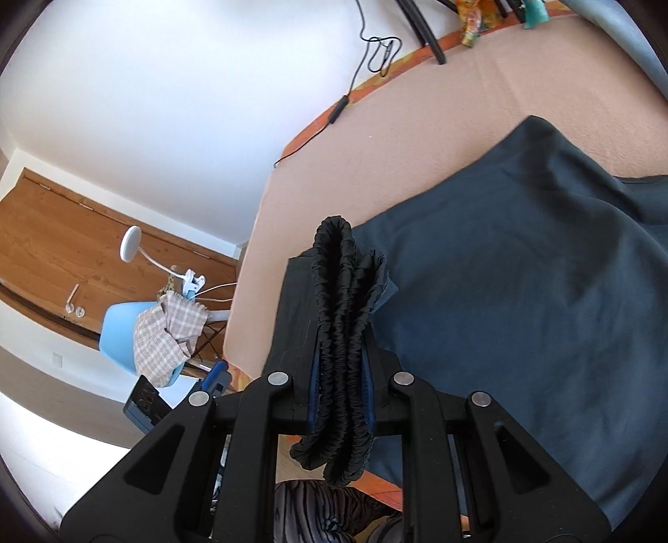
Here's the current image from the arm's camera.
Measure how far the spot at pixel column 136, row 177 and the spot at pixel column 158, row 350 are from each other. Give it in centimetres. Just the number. 87.6
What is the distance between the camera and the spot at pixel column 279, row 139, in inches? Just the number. 25.9
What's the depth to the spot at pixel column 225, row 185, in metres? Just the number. 0.946
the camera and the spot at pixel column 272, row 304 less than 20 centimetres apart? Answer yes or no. no
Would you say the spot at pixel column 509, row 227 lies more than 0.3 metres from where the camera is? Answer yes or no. no
